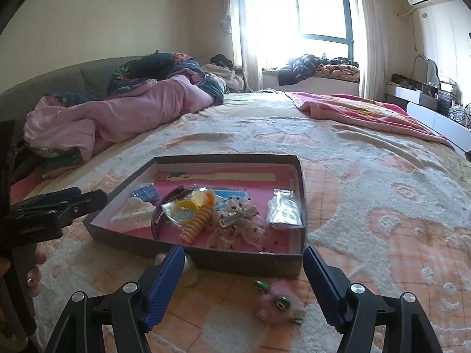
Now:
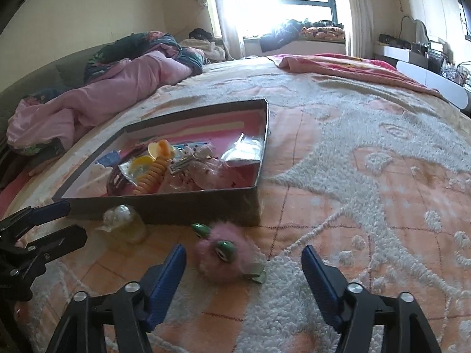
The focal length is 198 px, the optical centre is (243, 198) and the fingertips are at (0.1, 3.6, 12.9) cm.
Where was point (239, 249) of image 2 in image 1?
[292, 301]
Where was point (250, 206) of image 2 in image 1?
[295, 266]
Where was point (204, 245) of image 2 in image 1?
[267, 298]
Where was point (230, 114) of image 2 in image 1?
[262, 165]
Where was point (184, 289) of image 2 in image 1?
[241, 329]
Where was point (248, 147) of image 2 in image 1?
[288, 210]
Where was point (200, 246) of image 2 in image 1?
[263, 299]
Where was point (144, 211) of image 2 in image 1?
[204, 263]
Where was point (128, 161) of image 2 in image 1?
[169, 201]
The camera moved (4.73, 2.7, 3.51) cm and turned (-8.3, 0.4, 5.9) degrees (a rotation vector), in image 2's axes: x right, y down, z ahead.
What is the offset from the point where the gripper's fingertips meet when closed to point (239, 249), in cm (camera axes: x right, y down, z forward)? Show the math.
Match in image 1: (292, 301)
Lens distortion: too large to triangulate
Depth ≈ 11.3 cm
Right of the camera = (x − centre x) × depth ÷ focal length = (239 − 243) × 11.3 ÷ 198 = -0.2 cm
Down from the camera = (y − centre y) × depth ÷ focal length = (249 − 198) × 11.3 ÷ 198 = 2.9 cm
Offset = (right, down, depth) − fingertips = (-0.2, 2.9, 11.3) − (0.1, 3.6, 12.9) = (-0.3, -0.7, -1.6) cm
Between the fingers? maybe
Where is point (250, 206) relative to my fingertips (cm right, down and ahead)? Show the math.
Match in image 1: (295, 266)
Lens distortion: too large to triangulate
Depth ≈ 14.3 cm
Right of the camera = (x − centre x) × depth ÷ focal length = (250 − 243) × 14.3 ÷ 198 = 0.5 cm
Down from the camera = (y − centre y) × depth ÷ focal length = (206 − 198) × 14.3 ÷ 198 = 0.6 cm
Offset = (right, down, depth) − fingertips = (0.5, 0.6, 14.3) − (0.1, 3.6, 12.9) = (0.4, -3.0, 1.4) cm
Between the fingers? no
